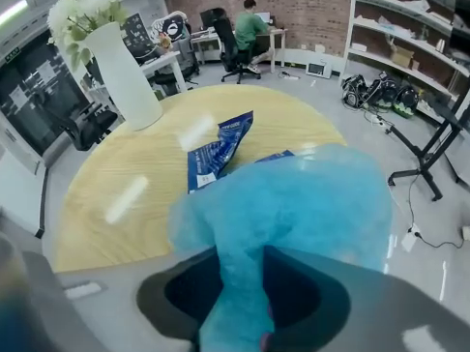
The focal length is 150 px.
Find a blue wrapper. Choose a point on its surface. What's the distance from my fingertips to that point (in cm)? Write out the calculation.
Where the fingertips would meet: at (234, 244), depth ≈ 10.7 cm
Blue wrapper: at (220, 150), depth ≈ 18.6 cm
Ahead = object depth - fingertip depth = 18.6 - 10.7 = 7.9 cm
Right of the fingertips ≈ -2.2 cm
Down from the fingertips ≈ -8.6 cm
Distance = sqrt(ahead^2 + right^2 + down^2) = sqrt(7.9^2 + (-2.2)^2 + (-8.6)^2) = 11.9 cm
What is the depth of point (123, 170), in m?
0.23
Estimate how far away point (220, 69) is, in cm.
282.6
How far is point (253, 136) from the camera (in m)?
0.23
